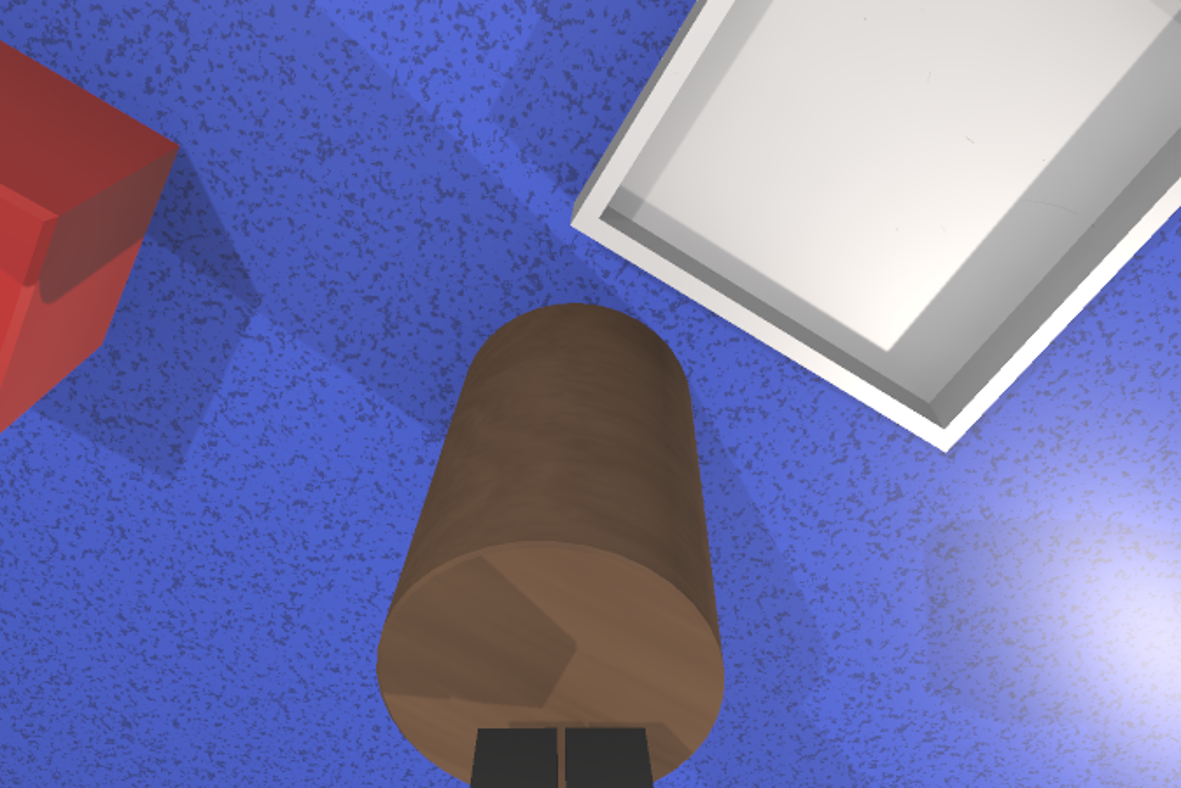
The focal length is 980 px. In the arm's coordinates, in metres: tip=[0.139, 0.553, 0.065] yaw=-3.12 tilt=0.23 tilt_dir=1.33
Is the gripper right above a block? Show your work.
Block: pixel (18, 225)
Going straight down, the gripper lands at: (565, 731)
Offset right in the picture ≈ -0.087 m
Offset up in the picture ≈ 0.065 m
Picture right, in the arm's axes = (cos(yaw), sin(yaw)) = (cos(-3.12), sin(-3.12)) = (-1.000, -0.022)
Picture up, in the arm's axes = (-sin(yaw), cos(yaw)) = (0.022, -1.000)
Move = offset right × picture right + offset up × picture up = -0.087 × (-1.000, -0.022) + 0.065 × (0.022, -1.000) = (0.088, -0.063) m
Goal = tip + move = (0.139, 0.553) + (0.088, -0.063) = (0.227, 0.490) m
Length of the move = √(0.088² + (-0.063)²) = 0.108 m
Lined up (within 0.02 m)? 0.108 ≥ 0.02, so no
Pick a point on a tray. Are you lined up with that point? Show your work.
Tray: pixel (900, 181)
Going straight down, the gripper lands at: (565, 731)
Offset right in the picture ≈ 0.059 m
Offset up in the picture ≈ 0.061 m
Picture right, in the arm's axes = (cos(yaw), sin(yaw)) = (cos(-3.12), sin(-3.12)) = (-1.000, -0.022)
Picture up, in the arm's axes = (-sin(yaw), cos(yaw)) = (0.022, -1.000)
Move = offset right × picture right + offset up × picture up = 0.059 × (-1.000, -0.022) + 0.061 × (0.022, -1.000) = (-0.058, -0.062) m
Goal = tip + move = (0.139, 0.553) + (-0.058, -0.062) = (0.081, 0.491) m
Length of the move = √((-0.058)² + (-0.062)²) = 0.085 m
Lined up (within 0.02 m)? 0.085 ≥ 0.02, so no
